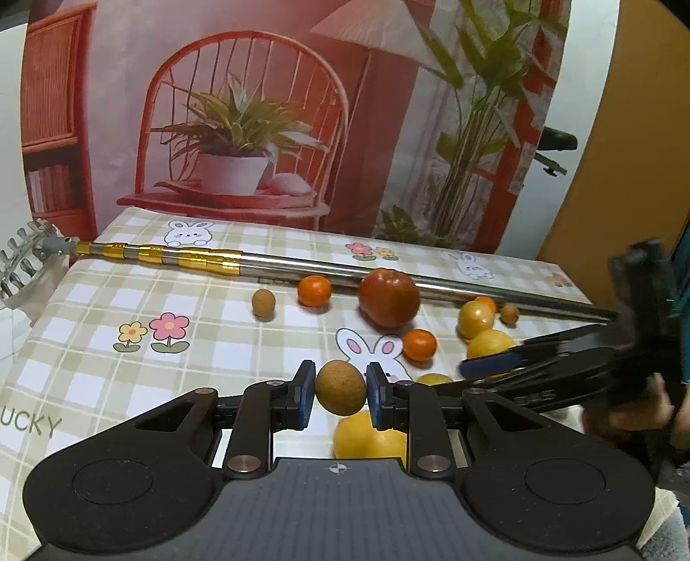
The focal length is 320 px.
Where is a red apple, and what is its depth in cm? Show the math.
Pixel: (389, 303)
Opposite edges: (358, 295), (419, 305)
Size in the image = sqrt((419 - 358)**2 + (305 - 295)**2) = 62 px
Physical size ~ 6.7 cm
Depth = focal length * physical size / size in the image = 320 * 6.7 / 62 = 34.6 cm
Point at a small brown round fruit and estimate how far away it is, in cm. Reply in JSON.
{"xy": [340, 387], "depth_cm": 13.6}
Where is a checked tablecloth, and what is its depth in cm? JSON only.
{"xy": [129, 388], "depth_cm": 21.7}
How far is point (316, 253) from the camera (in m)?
0.445
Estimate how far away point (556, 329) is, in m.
0.417
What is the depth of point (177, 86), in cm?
43.8
